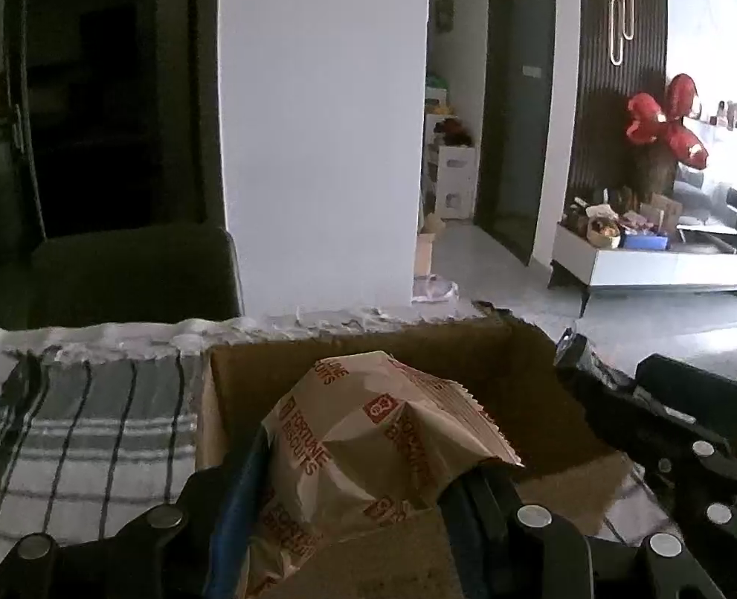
Q: What's nearer the camera in this picture, the point at column 723, row 238 or the point at column 662, row 88? Format: JSON
A: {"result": "point at column 662, row 88"}
Q: Please tell me the depth of the point at column 685, row 276 as seen from the camera. Measure in m. Format: JSON
A: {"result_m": 2.20}
Q: Compute the depth difference, the point at column 486, row 259 minus the point at column 572, row 464. Measure in m. Format: JSON
A: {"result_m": 2.54}
Q: Give me the depth of the point at column 545, row 172. Measure in m. Format: JSON
A: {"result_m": 2.48}
Q: Where along the depth axis is the point at column 243, row 394, counting from the camera (m)? Format: JSON
A: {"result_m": 0.29}
Q: If I drew a straight line from the point at column 723, row 238 to the point at column 572, row 464, how long would it be (m)? Format: JSON
A: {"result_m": 3.22}
